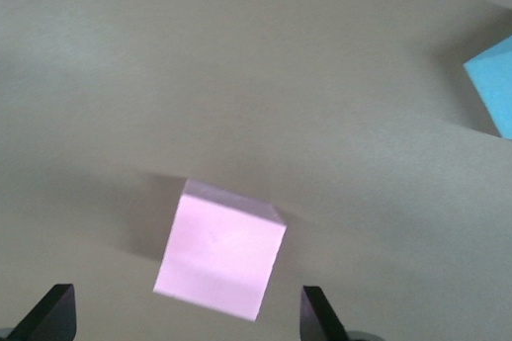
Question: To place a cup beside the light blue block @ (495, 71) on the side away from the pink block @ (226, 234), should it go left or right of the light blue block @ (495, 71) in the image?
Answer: right

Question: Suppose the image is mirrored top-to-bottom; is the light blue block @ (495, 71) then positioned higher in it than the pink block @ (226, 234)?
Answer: no

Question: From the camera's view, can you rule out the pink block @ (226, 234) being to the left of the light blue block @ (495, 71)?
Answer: no

